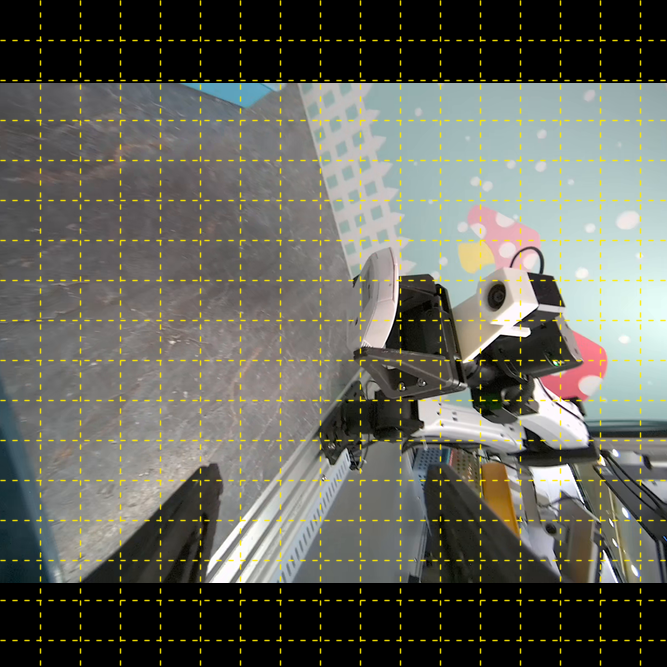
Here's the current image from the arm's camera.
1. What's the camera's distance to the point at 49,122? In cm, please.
22.8
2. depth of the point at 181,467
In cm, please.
28.1
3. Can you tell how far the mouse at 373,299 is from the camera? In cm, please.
20.9
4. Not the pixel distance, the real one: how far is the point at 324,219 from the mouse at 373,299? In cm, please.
51.2
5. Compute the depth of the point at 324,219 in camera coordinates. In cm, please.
66.3
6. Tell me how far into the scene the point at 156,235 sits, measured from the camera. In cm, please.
29.7
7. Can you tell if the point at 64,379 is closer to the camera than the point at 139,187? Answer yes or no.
yes
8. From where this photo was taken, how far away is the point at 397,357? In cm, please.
23.1
